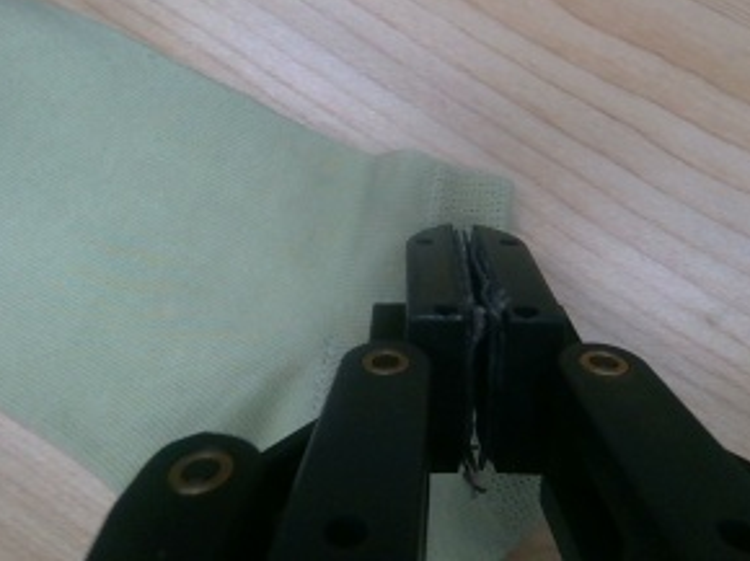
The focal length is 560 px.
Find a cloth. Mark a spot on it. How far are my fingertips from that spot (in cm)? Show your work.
Where the fingertips would meet: at (449, 293), depth ≈ 11.2 cm
Cloth: at (130, 244), depth ≈ 11.6 cm
Ahead = object depth − fingertip depth = 11.6 − 11.2 = 0.4 cm
Right of the fingertips ≈ -6.6 cm
Down from the fingertips ≈ -1.0 cm
Straight-line distance = √(ahead² + right² + down²) = √(0.4² + (-6.6)² + (-1.0)²) = 6.7 cm
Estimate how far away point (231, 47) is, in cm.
12.9
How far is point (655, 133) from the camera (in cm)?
12.9
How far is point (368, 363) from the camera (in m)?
0.073
